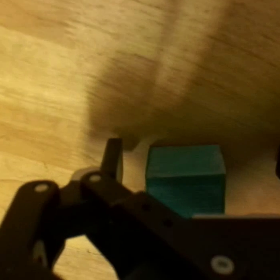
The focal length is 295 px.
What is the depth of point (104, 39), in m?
0.144
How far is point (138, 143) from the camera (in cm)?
17.0
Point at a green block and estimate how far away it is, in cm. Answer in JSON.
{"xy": [186, 179], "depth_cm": 14.2}
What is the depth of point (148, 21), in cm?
13.8
